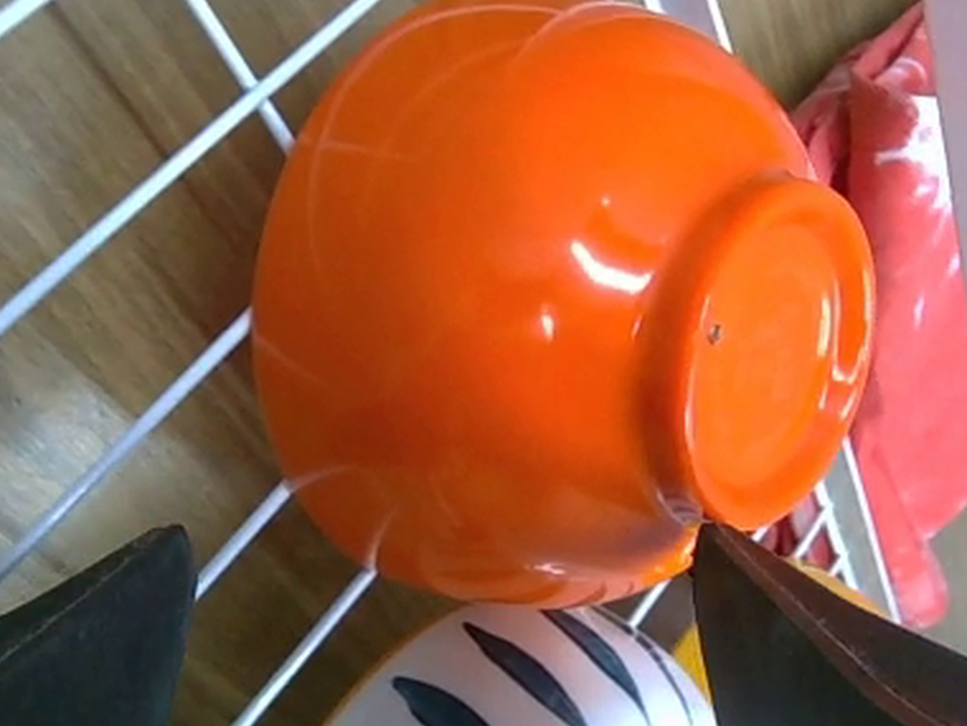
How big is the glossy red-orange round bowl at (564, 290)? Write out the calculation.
Physical span ≈ 9.7 cm
Edge pixels: (270, 211), (853, 405)
Span in the image = √((853 - 270)² + (405 - 211)²) = 614 px
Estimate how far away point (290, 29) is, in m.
0.19
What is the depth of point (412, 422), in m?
0.14
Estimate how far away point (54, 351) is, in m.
0.18
